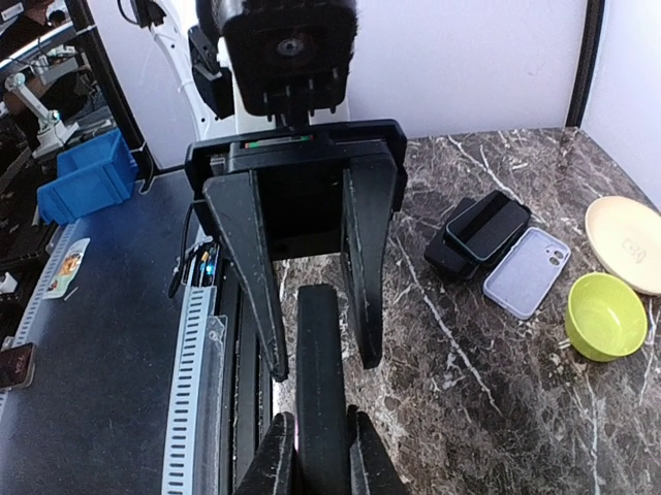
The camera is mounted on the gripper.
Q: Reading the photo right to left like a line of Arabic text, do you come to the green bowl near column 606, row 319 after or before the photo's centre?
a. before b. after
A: a. before
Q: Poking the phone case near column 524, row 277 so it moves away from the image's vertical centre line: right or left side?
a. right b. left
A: b. left
